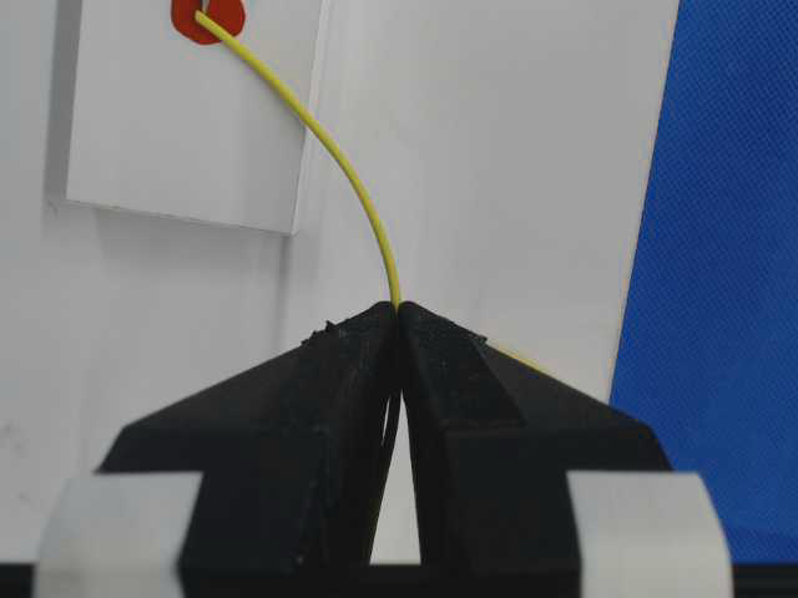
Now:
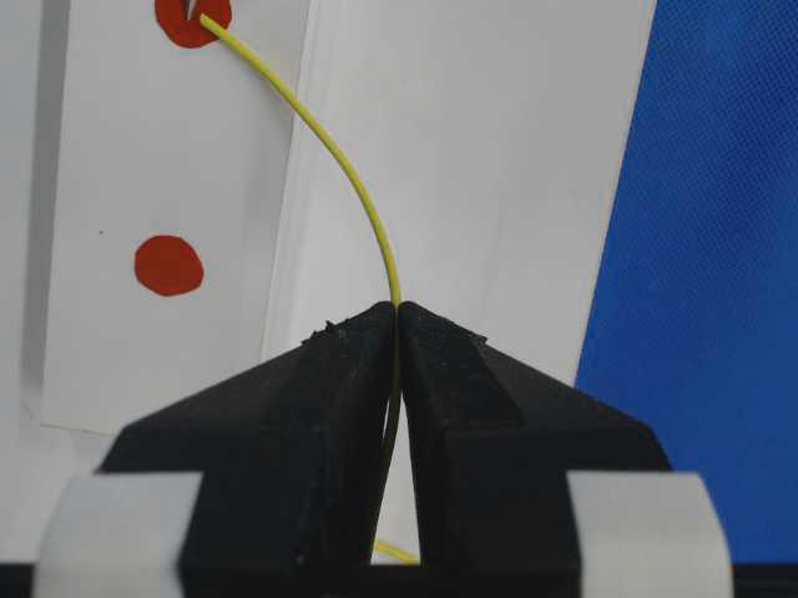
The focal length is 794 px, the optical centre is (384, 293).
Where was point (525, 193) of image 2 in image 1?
out of view
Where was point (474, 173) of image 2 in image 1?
out of view
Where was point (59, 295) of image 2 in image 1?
[89, 46]
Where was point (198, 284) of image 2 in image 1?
[238, 30]
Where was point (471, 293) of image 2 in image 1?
[527, 71]
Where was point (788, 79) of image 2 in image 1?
out of view
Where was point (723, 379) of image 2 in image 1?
out of view
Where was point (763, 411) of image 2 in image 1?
out of view
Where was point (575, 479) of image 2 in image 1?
on the gripper
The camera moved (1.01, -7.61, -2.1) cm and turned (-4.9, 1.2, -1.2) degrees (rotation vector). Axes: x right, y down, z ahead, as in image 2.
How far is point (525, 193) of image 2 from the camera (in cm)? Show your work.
Match in image 1: out of view, so can't triangulate
Depth ≈ 22.2 cm
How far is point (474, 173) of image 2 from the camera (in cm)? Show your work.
Match in image 1: out of view, so can't triangulate
Depth ≈ 21.9 cm
